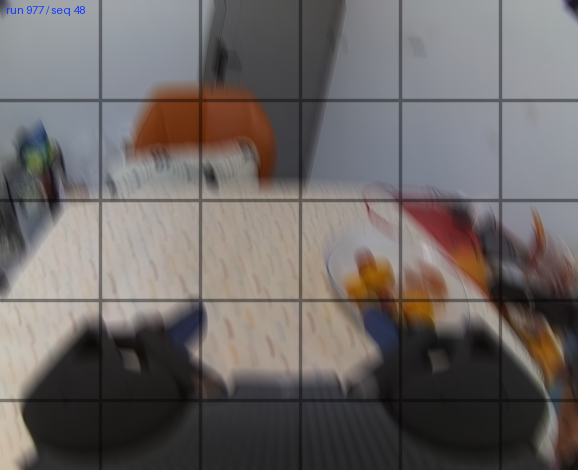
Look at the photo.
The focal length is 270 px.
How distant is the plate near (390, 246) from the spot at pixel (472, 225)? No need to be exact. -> 17 inches
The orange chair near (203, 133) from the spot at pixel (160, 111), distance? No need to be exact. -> 7 inches
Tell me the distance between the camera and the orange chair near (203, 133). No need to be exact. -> 33 inches
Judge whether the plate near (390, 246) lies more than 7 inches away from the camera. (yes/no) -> yes
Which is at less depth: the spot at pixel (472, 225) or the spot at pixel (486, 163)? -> the spot at pixel (472, 225)
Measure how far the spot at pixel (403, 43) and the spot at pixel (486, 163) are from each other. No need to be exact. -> 30 inches
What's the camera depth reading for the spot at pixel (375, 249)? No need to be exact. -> 15 inches
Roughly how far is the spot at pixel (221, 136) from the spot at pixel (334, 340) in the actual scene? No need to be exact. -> 31 inches
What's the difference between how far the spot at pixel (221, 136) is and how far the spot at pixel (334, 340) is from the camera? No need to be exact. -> 23 inches
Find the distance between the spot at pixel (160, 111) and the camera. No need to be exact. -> 28 inches
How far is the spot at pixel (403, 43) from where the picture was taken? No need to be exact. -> 39 inches
